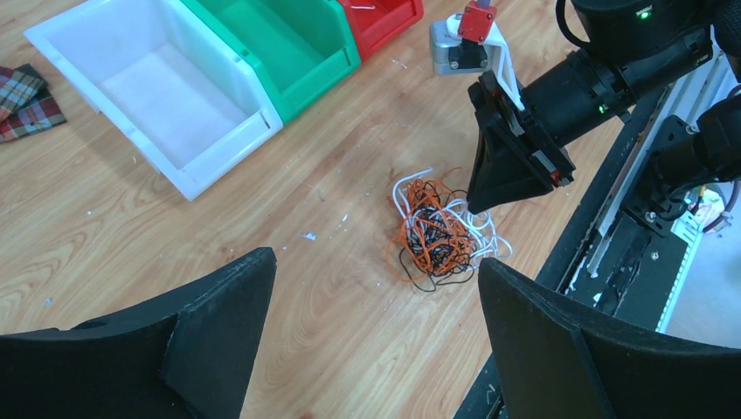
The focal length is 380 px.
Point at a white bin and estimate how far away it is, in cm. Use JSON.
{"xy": [155, 72], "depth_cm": 40.4}
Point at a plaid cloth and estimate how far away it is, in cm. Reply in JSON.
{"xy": [31, 115], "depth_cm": 36.1}
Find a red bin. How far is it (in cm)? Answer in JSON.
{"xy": [384, 25], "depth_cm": 44.3}
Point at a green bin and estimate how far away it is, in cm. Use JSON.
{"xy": [289, 35], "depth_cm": 45.5}
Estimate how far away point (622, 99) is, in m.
0.259
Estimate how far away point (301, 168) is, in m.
0.412
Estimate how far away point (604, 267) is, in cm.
46.0
